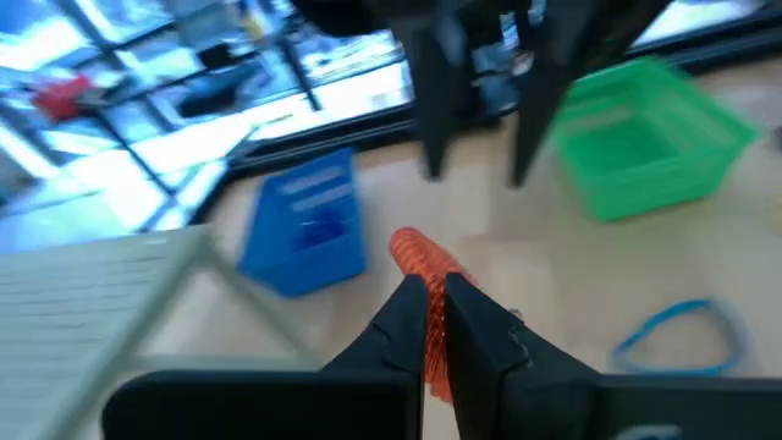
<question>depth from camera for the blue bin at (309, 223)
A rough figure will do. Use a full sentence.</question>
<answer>Judging by eye, the blue bin at (309, 223) is 46 centimetres from the camera.</answer>
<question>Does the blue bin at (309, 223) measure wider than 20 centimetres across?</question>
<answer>No.</answer>
